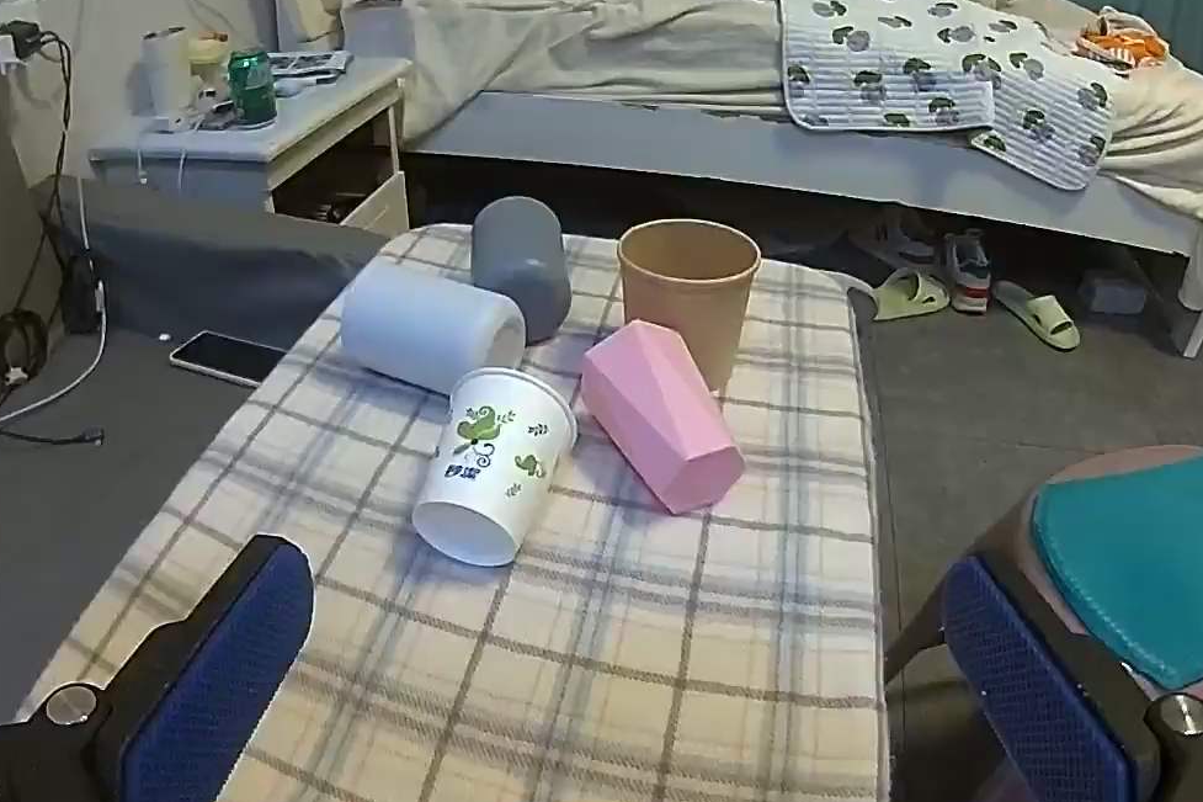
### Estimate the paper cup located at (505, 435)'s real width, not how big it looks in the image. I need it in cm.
5.8 cm

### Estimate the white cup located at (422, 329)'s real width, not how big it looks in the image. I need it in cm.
6.7 cm

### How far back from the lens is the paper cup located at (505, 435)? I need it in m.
0.358 m

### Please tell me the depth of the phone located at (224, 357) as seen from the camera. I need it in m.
0.789 m

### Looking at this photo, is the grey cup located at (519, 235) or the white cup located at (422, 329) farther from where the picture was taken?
the grey cup

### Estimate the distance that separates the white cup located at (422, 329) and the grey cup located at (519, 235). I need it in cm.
11.7 cm

